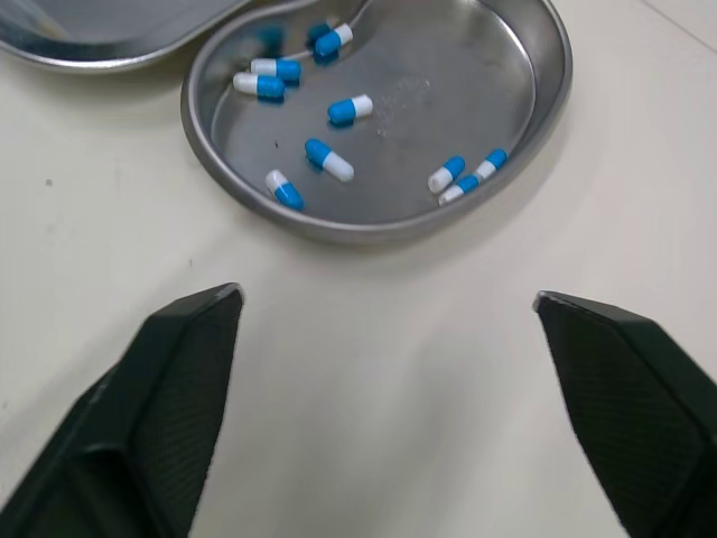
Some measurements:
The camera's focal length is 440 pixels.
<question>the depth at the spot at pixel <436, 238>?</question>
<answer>Approx. 17.7 cm.</answer>
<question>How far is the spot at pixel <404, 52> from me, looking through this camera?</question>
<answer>Approx. 20.8 cm.</answer>
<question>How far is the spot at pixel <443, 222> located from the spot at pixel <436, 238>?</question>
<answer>Approx. 1.9 cm.</answer>
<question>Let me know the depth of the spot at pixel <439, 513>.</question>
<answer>Approx. 14.0 cm.</answer>
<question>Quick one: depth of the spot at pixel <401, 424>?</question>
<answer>Approx. 14.8 cm.</answer>
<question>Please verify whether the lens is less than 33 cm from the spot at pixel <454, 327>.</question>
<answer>Yes.</answer>
